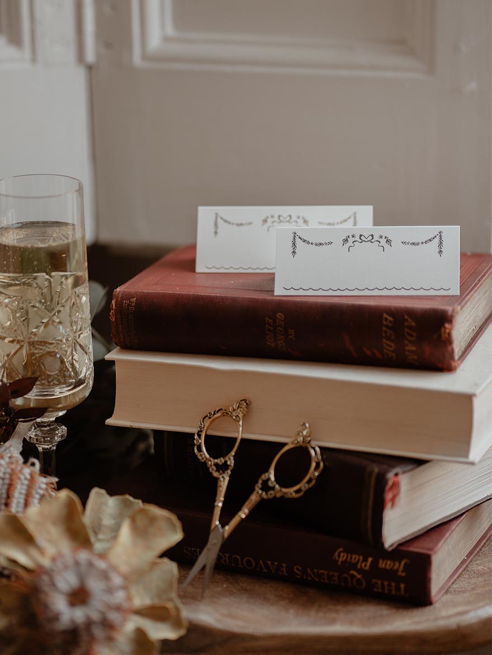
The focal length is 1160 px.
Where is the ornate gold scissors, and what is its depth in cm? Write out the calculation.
Pixel: (260, 487)
Opposite edges: (183, 588), (301, 424)
Size in pixels = sqrt((301 - 183)**2 + (588 - 424)**2) = 202 px
Physical size ~ 9.7 cm
Depth = focal length * physical size / size in pixels = 1160 * 9.7 / 202 = 55.7 cm
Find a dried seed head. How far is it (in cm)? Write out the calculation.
Pixel: (80, 598)
Opposite edges: (37, 571), (122, 625)
Size in pixels = sqrt((122 - 37)**2 + (625 - 571)**2) = 101 px
Physical size ~ 4.0 cm
Depth = focal length * physical size / size in pixels = 1160 * 4.0 / 101 = 45.9 cm
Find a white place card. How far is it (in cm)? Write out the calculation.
Pixel: (368, 261)
Opposite edges: (276, 262), (458, 259)
Size in pixels = sqrt((458 - 276)**2 + (262 - 259)**2) = 182 px
Physical size ~ 9.2 cm
Depth = focal length * physical size / size in pixels = 1160 * 9.2 / 182 = 58.6 cm
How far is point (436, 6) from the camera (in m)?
0.71
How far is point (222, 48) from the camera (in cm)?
77.6
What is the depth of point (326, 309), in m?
0.57
